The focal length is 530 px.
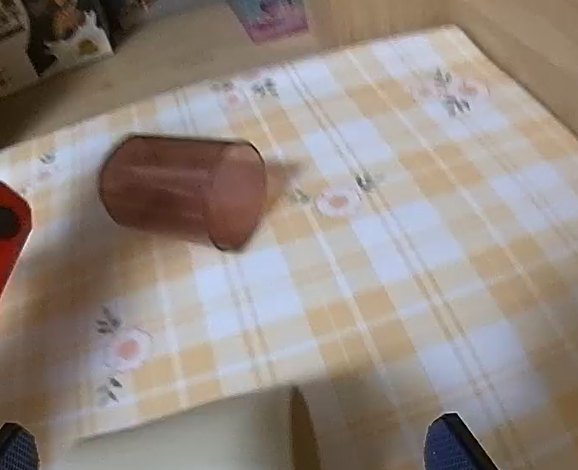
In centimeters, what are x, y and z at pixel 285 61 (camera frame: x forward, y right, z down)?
(54.7, -0.1, -18.6)

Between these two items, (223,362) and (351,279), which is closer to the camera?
(223,362)

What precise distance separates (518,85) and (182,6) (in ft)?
1.583

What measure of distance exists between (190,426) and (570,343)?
207 mm

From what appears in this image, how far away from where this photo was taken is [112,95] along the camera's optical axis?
0.564m

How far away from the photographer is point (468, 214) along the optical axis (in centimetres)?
33.3

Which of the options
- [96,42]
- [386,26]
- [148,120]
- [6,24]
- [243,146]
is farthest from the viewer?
[96,42]

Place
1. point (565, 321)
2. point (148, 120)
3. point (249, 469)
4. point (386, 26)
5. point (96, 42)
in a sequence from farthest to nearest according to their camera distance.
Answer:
point (96, 42)
point (386, 26)
point (148, 120)
point (565, 321)
point (249, 469)

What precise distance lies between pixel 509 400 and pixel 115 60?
1.947 ft

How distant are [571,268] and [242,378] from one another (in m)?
0.209

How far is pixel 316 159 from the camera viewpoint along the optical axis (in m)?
0.392

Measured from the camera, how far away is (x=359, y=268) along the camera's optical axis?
31.6 centimetres

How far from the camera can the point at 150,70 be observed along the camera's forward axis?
58.8 cm

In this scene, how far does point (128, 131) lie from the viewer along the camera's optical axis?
0.460 m

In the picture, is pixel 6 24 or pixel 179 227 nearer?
pixel 179 227

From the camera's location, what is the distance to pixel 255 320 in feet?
0.985

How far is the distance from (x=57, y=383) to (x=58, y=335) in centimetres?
3.6

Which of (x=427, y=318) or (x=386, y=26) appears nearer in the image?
(x=427, y=318)

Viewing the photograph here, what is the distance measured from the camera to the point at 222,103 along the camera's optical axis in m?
0.465

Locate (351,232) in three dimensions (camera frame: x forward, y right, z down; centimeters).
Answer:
(33.7, 4.0, -0.2)

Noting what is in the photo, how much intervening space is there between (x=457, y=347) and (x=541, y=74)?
0.857ft

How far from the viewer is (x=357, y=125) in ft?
1.356

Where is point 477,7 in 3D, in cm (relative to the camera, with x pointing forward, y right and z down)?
(45.1, 18.3, -21.9)
